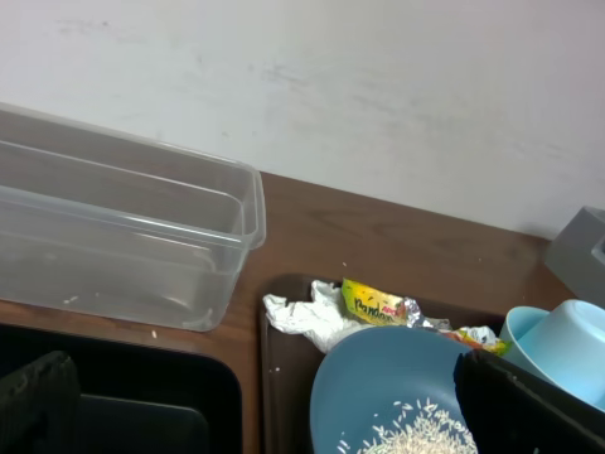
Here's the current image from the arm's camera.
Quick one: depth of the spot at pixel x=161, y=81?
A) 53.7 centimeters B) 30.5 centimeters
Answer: A
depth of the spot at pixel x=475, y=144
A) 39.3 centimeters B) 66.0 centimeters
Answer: B
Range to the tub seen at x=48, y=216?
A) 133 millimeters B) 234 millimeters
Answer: B
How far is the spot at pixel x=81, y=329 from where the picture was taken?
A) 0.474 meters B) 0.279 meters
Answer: B
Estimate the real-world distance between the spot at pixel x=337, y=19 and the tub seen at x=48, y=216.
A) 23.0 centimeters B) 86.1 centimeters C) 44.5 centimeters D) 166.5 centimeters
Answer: C
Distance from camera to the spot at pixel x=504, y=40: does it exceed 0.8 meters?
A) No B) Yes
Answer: A
